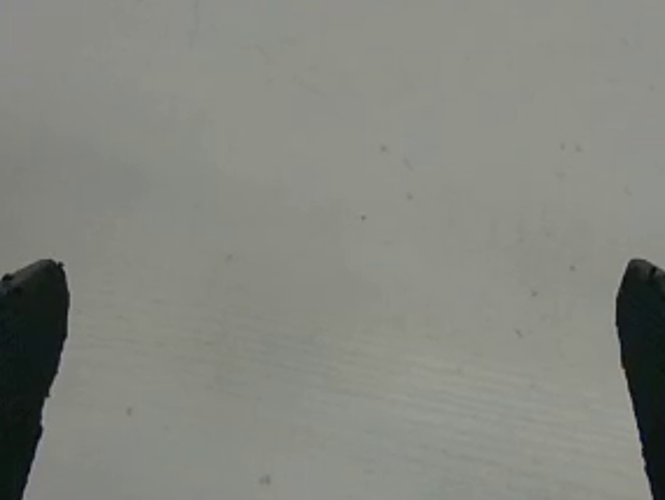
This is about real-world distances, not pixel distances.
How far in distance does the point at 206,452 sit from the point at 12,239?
0.121 meters

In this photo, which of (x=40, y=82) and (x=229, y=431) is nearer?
(x=229, y=431)

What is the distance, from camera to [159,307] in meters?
0.391

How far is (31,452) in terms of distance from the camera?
0.144 metres

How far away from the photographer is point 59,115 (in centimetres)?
40.7

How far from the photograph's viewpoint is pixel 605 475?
0.391 m

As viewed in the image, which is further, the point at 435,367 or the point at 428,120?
the point at 428,120

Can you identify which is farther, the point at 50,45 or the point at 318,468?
the point at 50,45

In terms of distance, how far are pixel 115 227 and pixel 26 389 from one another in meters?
0.263

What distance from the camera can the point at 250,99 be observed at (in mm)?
419

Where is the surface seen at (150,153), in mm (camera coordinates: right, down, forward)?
(-81, -44, 408)

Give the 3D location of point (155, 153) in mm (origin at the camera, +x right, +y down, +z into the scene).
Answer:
(-79, -44, 408)

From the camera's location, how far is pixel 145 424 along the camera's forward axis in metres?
0.378

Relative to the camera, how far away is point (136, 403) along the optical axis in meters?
0.380

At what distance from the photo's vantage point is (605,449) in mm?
394

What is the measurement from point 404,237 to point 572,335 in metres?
0.087

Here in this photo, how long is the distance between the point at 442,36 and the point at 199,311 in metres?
0.176

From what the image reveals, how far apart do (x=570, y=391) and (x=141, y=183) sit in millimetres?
209

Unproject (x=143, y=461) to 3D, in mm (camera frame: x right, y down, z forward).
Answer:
(-75, 83, 375)

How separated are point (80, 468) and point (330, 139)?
175mm

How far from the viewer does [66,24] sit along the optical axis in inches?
16.51
